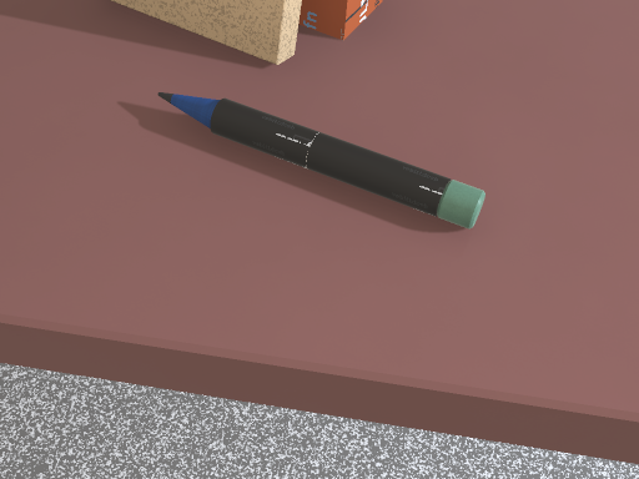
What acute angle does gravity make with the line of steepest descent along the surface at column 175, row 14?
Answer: Around 11°
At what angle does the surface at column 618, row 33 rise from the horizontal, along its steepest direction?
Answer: Around 0°
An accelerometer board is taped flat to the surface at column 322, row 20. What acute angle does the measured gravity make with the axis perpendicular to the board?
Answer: Around 90°
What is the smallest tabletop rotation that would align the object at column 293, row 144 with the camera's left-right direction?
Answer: Around 26°
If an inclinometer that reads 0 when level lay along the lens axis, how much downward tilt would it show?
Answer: Around 48°
